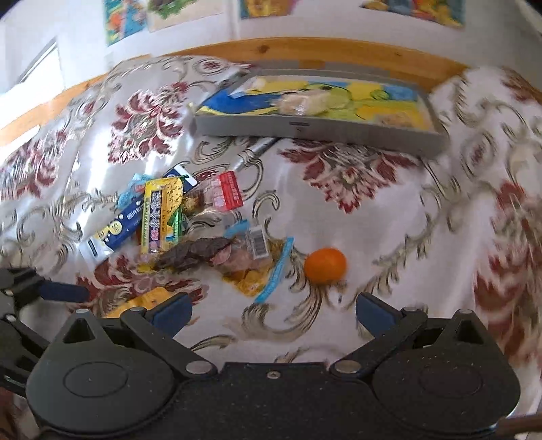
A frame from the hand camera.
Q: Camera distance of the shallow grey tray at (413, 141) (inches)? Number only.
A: 10.2
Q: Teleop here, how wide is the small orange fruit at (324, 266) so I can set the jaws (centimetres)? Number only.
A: 3.8
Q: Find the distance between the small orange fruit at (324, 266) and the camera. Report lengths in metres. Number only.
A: 0.210
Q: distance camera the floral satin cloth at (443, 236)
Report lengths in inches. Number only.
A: 8.5
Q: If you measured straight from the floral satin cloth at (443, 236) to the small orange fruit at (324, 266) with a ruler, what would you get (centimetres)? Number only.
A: 13.2
